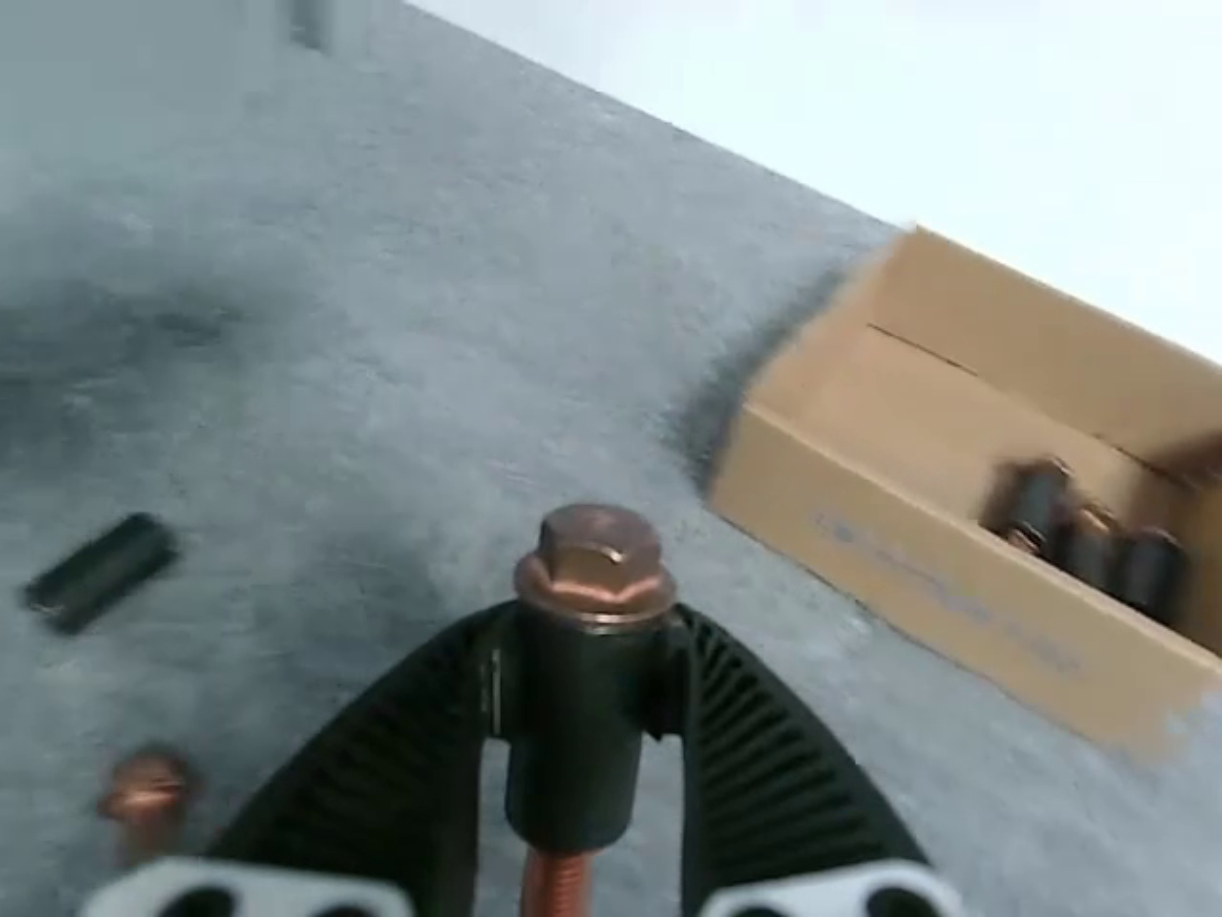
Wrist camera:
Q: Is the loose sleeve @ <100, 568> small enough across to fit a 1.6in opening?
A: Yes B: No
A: A
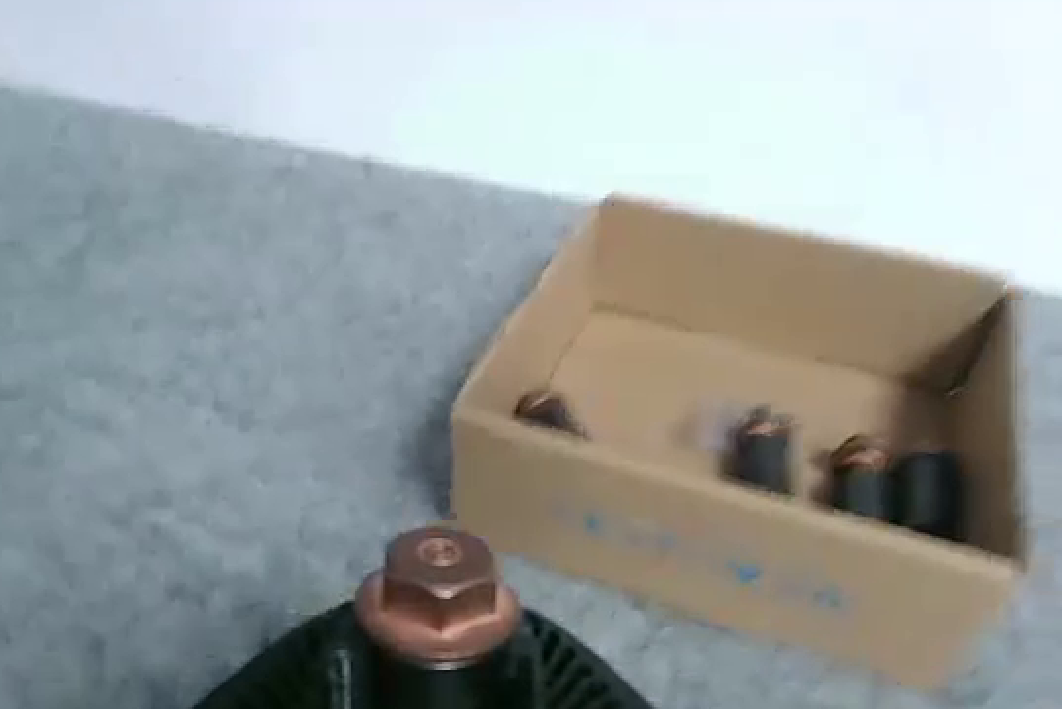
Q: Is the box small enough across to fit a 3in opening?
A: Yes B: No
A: B
